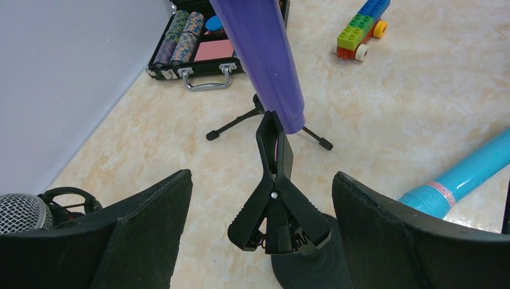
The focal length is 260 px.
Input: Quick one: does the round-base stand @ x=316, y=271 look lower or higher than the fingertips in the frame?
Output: Lower.
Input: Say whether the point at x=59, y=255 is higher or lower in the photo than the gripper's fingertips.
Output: Lower.
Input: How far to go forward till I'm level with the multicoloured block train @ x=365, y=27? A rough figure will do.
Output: 14 inches.
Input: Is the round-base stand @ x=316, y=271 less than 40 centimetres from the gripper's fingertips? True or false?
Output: True.
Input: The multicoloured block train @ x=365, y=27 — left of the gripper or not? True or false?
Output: False.
